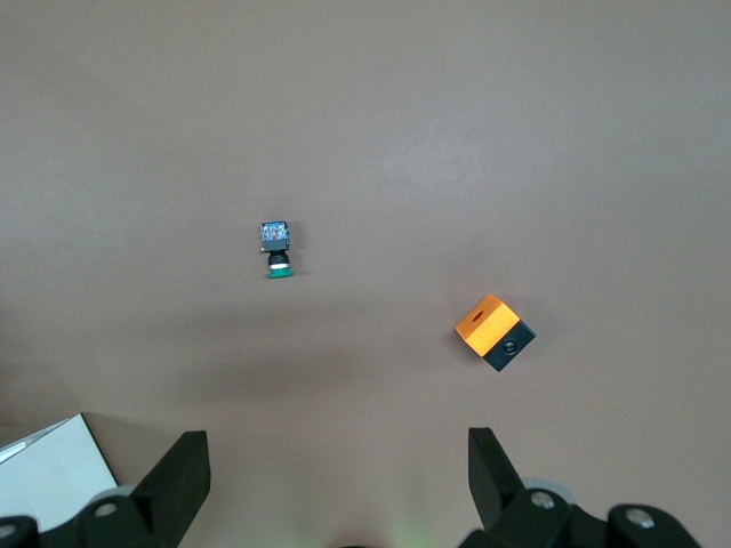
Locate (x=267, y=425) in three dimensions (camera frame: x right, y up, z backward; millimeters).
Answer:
(-154, -230, -678)

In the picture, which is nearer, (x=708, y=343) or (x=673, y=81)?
(x=673, y=81)

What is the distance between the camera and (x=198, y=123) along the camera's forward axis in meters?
0.623

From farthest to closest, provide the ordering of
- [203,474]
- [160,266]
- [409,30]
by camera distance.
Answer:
[160,266] → [409,30] → [203,474]

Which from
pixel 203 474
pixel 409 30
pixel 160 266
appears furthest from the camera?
pixel 160 266

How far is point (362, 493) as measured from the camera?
0.691 m

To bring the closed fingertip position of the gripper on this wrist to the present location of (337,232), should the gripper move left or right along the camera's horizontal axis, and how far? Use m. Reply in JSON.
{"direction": "left", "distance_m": 0.033}

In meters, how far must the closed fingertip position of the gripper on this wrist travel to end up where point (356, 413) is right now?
0.533

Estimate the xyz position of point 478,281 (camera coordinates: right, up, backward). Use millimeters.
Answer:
(161, -8, -648)

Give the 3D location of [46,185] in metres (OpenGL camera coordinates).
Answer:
(-0.467, 0.131, -0.635)

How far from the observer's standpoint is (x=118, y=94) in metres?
0.619

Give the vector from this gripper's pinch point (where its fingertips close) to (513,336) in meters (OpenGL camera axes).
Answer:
(0.202, -0.020, -0.418)

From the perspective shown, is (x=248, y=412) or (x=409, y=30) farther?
(x=248, y=412)

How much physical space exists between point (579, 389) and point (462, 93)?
1.549ft

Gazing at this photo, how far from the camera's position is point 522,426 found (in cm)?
67.5

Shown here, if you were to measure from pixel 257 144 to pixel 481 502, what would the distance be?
58.9cm

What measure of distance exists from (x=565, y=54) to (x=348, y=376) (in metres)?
0.554

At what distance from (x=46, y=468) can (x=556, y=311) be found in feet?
2.411

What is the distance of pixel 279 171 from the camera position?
0.631 m

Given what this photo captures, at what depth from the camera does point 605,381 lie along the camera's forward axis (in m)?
0.665

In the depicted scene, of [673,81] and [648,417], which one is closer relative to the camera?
[673,81]

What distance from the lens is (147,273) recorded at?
0.650m

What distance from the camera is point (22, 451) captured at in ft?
1.815

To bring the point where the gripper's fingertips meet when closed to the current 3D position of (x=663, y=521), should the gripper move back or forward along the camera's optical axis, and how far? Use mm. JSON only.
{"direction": "back", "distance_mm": 70}

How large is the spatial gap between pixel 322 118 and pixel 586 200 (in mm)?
395

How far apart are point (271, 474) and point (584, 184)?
25.25 inches

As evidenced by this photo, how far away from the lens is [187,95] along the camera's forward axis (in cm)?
61.9
